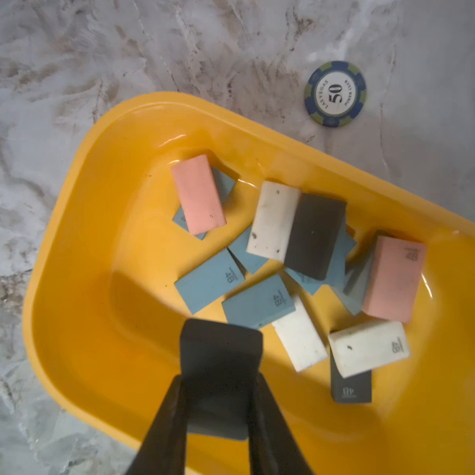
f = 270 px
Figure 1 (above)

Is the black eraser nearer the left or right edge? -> Right.
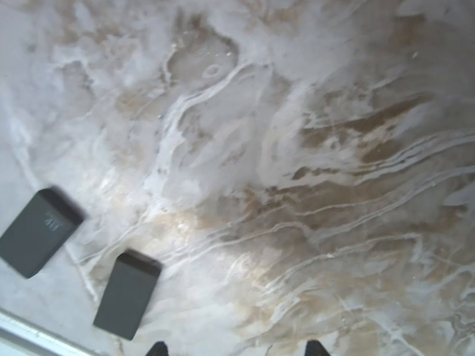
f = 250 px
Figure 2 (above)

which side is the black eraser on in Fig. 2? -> Left.
